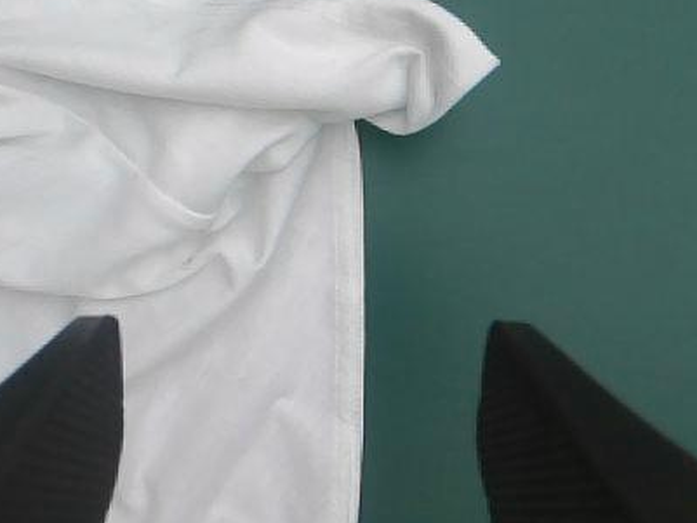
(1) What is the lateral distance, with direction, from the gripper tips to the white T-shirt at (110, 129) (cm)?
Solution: 6.9 cm to the left
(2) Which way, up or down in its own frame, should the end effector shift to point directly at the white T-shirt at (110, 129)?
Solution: down
